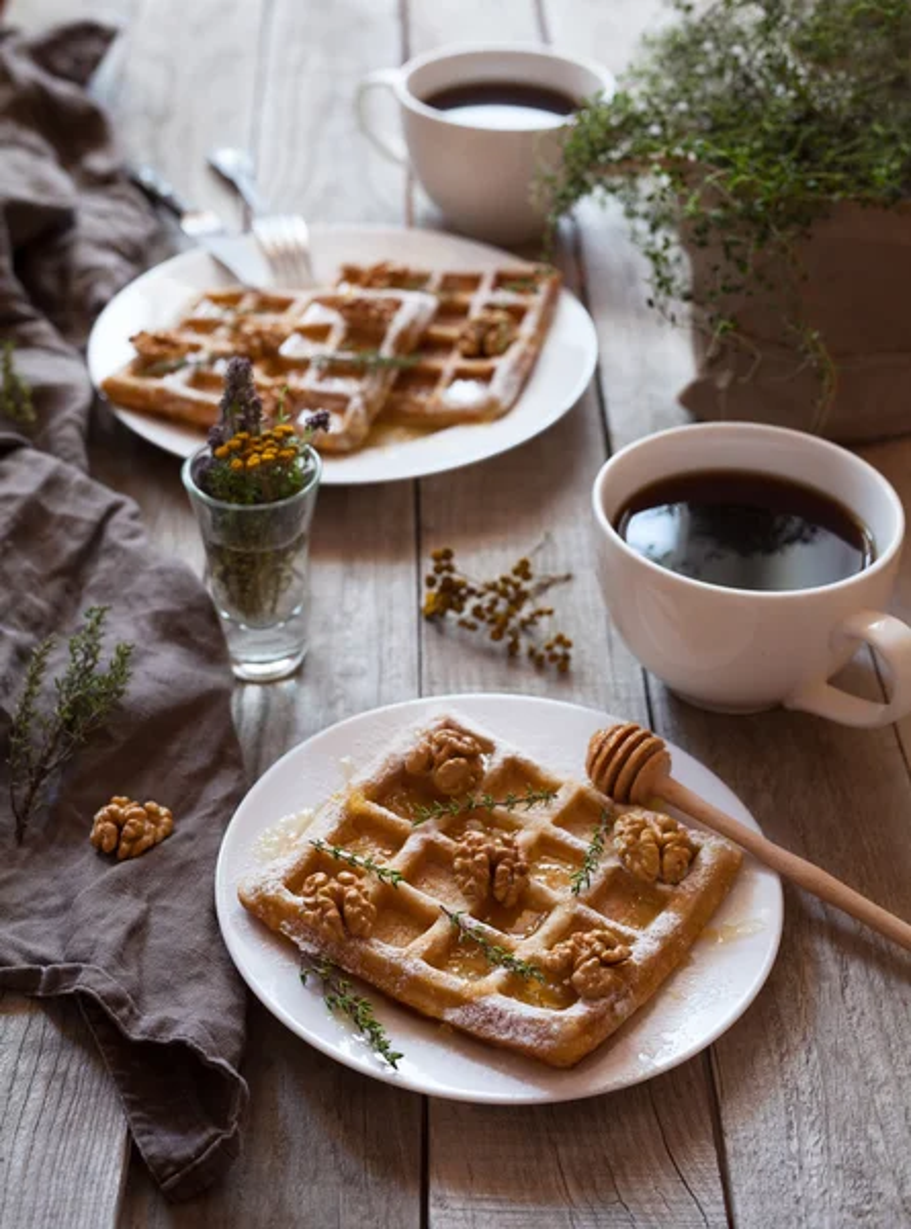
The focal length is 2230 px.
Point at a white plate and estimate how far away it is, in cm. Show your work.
Location: (453, 1051)
Opposite edges: (220, 855), (760, 986)
Span in pixels = √((760 − 220)² + (986 − 855)²) = 556 px
True span ≈ 17.9 cm
Distance = focal length × true span / span in pixels = 2230 × 17.9 / 556 = 71.8 cm
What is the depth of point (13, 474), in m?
0.900
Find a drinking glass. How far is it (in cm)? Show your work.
Location: (258, 572)
Opposite edges: (205, 449), (269, 681)
Span in pixels = √((269 − 205)² + (681 − 449)²) = 241 px
True span ≈ 9.0 cm
Distance = focal length × true span / span in pixels = 2230 × 9.0 / 241 = 83.3 cm
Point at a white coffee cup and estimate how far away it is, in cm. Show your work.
Location: (473, 152)
Opposite edges: (361, 82), (553, 166)
Span in pixels = √((553 − 361)² + (166 − 82)²) = 210 px
True span ≈ 10.2 cm
Distance = focal length × true span / span in pixels = 2230 × 10.2 / 210 = 108.3 cm
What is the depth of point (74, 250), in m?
1.057
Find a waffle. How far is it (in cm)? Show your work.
Location: (502, 918)
Opposite edges: (261, 869), (690, 943)
Span in pixels = √((690 − 261)² + (943 − 869)²) = 435 px
True span ≈ 14.3 cm
Distance = focal length × true span / span in pixels = 2230 × 14.3 / 435 = 73.3 cm
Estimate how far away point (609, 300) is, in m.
1.067
